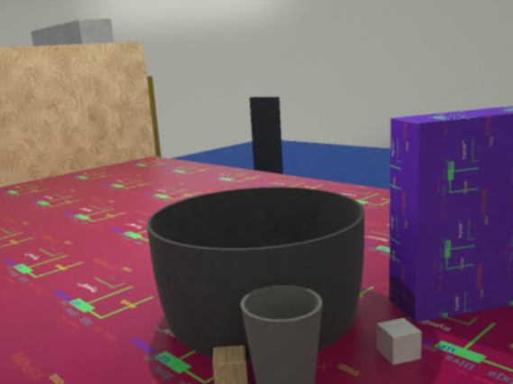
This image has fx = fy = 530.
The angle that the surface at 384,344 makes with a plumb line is 0°.
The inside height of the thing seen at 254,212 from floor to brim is 12 centimeters.
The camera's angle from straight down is 76°.
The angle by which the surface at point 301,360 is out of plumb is 7°.
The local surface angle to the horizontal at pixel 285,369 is 83°.
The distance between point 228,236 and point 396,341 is 29 centimeters.
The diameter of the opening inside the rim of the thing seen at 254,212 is 24 centimeters.
